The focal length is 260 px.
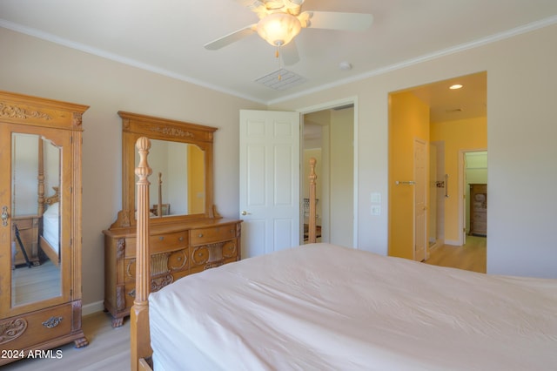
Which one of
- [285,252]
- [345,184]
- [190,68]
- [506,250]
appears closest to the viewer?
[285,252]

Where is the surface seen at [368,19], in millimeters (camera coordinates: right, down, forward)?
(517, -951, 1520)

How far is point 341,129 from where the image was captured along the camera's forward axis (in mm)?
4676

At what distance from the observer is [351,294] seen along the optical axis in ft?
4.00

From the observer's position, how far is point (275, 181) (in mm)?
3654

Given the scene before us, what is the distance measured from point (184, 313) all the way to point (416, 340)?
85 centimetres

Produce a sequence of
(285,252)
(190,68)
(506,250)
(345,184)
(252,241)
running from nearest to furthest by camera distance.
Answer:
(285,252)
(506,250)
(190,68)
(252,241)
(345,184)

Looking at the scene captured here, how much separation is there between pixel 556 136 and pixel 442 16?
1.29 m

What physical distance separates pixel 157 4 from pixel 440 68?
2.56m

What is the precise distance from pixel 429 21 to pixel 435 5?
198 millimetres

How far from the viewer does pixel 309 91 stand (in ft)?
12.0

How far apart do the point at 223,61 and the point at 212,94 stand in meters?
0.80

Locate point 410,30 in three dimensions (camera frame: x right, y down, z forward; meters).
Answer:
(1.11, -1.30, 2.22)

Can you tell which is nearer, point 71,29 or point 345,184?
point 71,29

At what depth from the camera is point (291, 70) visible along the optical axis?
3014 mm

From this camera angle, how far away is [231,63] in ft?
9.26

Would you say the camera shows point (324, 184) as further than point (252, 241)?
Yes

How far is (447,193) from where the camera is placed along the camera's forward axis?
559 centimetres

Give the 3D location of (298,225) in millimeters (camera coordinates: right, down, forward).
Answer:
(286, 567, 3709)

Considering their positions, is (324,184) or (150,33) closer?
(150,33)

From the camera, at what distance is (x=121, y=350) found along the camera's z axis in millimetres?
2023

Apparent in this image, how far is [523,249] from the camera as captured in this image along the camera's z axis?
2.18 meters

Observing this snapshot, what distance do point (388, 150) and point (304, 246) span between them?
160 centimetres
